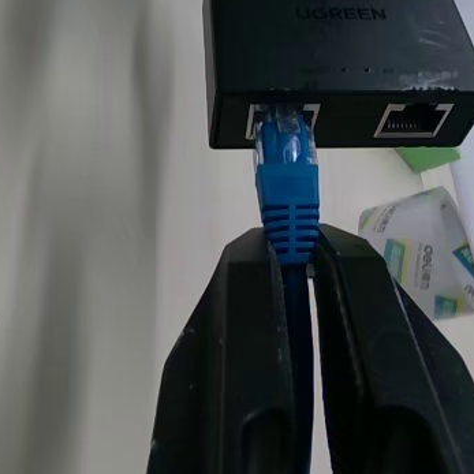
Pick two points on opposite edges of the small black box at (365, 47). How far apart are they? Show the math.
Real span: about 5.4 cm
Edge pixels: (205, 49), (473, 46)
Span in the image = sqrt((473 - 205)^2 + (49 - 46)^2) = 268 px
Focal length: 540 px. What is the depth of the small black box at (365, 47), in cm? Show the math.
Depth = focal length * real span / span in the image = 540 * 5.4 / 268 = 10.9 cm
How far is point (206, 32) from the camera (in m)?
0.115
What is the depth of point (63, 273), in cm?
16.4
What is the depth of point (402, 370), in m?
0.061
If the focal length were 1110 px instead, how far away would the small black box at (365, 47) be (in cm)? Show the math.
Depth = focal length * real span / span in the image = 1110 * 5.4 / 268 = 22.4 cm
